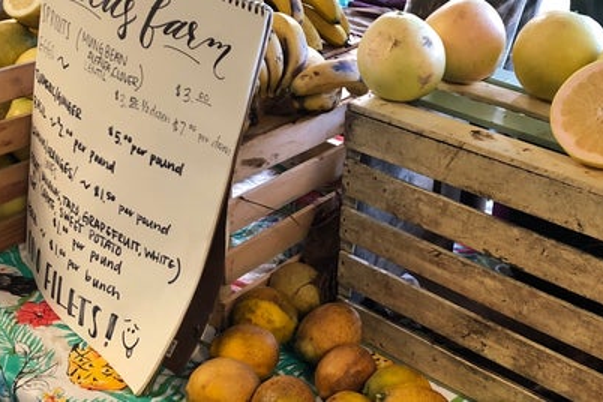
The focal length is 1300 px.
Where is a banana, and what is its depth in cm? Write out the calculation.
Pixel: (288, 48)
Edge pixels: (288, 15), (288, 86)
Apparent span = 86 − 15 = 71 px
Physical span ≈ 8.4 cm
Depth = focal length × physical span / apparent span = 1300 × 8.4 / 71 = 153.8 cm
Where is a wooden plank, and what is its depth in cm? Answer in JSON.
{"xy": [566, 191], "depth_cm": 128.4}
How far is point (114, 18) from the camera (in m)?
1.39
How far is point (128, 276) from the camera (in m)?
1.42
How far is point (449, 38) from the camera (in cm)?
145.3
